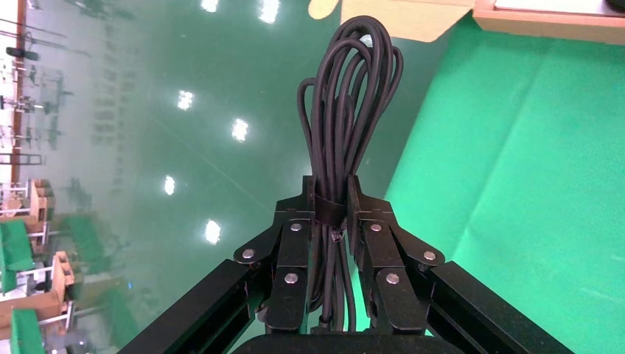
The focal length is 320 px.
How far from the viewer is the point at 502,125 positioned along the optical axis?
33.6 centimetres

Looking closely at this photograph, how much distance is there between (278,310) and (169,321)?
28 millimetres

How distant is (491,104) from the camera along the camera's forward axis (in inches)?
13.44

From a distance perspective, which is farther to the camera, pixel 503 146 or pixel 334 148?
pixel 503 146

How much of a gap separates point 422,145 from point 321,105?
266 mm

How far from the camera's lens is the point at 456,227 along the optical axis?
36.9cm

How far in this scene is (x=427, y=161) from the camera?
0.387 m

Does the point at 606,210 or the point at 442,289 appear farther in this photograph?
the point at 606,210

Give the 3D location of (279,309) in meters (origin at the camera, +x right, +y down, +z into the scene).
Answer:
(-0.009, 0.034, 0.084)

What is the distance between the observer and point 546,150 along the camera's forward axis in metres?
0.313

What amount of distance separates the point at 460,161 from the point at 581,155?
10.7 centimetres

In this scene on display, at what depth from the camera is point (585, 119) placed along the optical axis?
0.960ft

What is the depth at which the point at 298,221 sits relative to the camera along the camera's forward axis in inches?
4.99

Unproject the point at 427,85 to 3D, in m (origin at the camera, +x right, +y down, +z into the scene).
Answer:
(0.137, -0.115, 0.384)

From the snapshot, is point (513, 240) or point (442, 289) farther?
point (513, 240)

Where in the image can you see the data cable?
(352, 96)

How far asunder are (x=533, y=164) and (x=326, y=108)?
0.890 ft

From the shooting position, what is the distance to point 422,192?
15.41 inches
